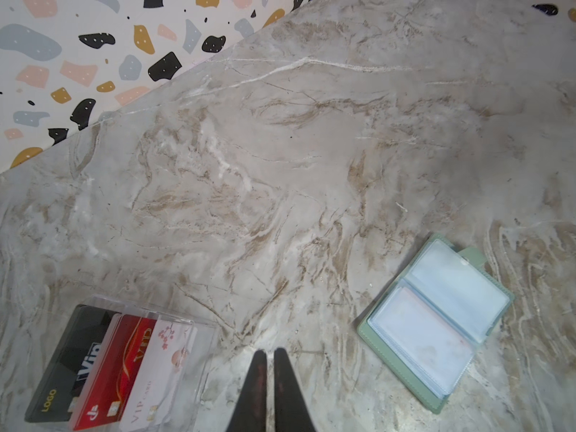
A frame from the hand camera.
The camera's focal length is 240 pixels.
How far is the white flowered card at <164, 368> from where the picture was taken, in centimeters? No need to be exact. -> 22 cm
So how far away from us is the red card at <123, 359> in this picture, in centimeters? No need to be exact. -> 21 cm
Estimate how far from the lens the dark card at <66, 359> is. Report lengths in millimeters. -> 190 mm
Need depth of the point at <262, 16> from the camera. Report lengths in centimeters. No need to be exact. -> 48 cm
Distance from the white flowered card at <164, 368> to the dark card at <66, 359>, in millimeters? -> 81 mm
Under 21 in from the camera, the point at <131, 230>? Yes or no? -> yes
